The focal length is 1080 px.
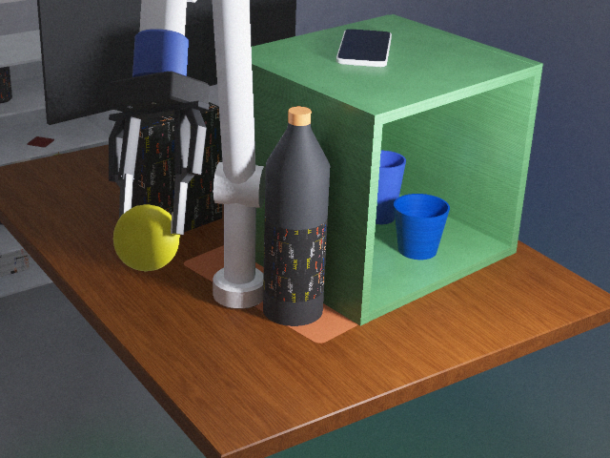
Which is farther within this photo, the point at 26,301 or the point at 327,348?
the point at 26,301

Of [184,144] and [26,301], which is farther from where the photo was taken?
[26,301]

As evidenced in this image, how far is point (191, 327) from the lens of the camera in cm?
153.3

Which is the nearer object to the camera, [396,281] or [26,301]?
[396,281]

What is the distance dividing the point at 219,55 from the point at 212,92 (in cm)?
157.5

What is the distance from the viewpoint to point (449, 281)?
1665 mm

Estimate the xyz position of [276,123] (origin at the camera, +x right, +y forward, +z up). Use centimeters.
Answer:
(-4.1, 156.4, 15.2)

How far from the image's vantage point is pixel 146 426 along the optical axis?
2.681m

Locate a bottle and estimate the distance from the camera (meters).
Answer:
(295, 224), 1.470 meters

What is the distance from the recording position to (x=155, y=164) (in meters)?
1.692

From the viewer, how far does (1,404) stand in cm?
273.9

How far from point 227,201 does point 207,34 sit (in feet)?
1.733

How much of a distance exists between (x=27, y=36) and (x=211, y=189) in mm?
1566

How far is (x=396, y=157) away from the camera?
180.0cm

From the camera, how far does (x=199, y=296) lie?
1.610 meters

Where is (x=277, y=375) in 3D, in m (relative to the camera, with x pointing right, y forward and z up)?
(-0.036, 1.437, -0.194)

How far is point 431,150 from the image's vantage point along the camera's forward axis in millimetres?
1822

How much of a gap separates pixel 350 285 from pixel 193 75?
1.896 feet
